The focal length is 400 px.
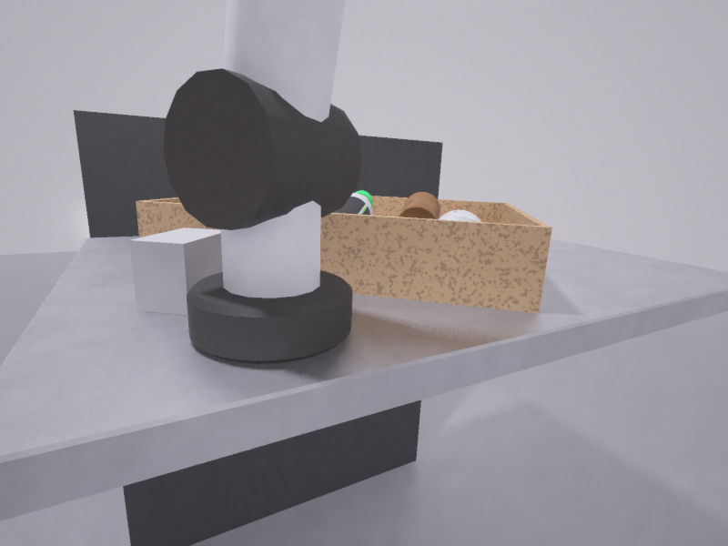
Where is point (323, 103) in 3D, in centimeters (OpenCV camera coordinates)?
(-2.4, -10.1, 23.7)

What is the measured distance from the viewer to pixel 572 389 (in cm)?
176.3

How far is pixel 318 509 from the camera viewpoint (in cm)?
109.2

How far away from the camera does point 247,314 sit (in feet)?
0.750

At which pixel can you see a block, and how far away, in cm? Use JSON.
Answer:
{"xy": [173, 267], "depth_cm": 30.3}

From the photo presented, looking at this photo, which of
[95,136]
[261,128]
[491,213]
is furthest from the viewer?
[95,136]

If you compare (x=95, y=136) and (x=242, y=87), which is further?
(x=95, y=136)

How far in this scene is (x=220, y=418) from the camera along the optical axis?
0.643 feet

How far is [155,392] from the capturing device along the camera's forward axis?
0.205 meters

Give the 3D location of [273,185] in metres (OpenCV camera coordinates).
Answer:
(-0.047, -0.046, 0.208)

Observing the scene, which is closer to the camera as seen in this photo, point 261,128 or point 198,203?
point 261,128

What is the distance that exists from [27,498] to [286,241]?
165mm

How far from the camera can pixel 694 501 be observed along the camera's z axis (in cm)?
116.9

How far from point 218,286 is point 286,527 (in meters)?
1.006

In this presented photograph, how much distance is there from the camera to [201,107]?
0.715 feet

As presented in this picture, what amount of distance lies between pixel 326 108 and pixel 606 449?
159.1 centimetres

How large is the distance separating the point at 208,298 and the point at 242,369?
0.163ft

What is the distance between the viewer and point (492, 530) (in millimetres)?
1049
